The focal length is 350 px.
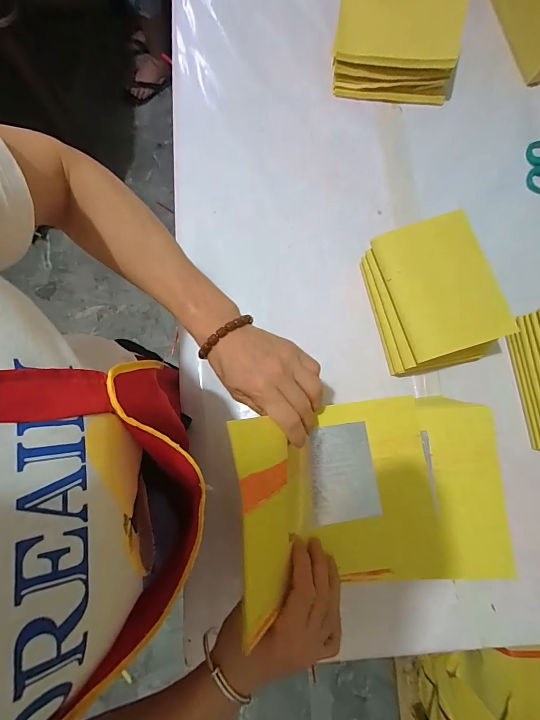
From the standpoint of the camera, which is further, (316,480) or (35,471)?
(316,480)

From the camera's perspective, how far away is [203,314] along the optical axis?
0.310m

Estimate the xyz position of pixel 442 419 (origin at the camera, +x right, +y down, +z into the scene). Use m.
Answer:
(0.171, 0.059, 0.349)

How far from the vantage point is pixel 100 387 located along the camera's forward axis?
19.6cm

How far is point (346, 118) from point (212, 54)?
0.246 meters

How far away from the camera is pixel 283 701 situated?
3.911ft

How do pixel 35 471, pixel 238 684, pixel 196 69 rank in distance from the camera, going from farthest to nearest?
pixel 196 69 > pixel 238 684 > pixel 35 471

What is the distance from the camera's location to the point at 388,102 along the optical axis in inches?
20.69

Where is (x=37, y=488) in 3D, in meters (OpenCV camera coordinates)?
(-0.107, 0.059, 0.161)

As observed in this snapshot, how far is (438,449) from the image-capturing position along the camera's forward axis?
34.5cm

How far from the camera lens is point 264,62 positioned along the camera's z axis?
535mm

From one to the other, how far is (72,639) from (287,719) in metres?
1.487

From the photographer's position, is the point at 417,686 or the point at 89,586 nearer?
the point at 89,586

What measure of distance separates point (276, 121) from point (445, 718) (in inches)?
50.11

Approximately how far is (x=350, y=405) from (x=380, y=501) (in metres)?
0.094

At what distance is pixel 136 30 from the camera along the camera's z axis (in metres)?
1.599

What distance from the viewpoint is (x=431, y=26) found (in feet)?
1.479

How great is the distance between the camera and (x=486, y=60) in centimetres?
54.8

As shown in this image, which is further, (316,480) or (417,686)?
(417,686)

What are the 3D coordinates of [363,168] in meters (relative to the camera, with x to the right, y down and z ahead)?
(0.131, -0.269, 0.494)

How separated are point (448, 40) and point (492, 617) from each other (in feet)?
2.307

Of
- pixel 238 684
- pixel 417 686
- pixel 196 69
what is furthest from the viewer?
pixel 417 686

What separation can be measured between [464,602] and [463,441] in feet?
0.672
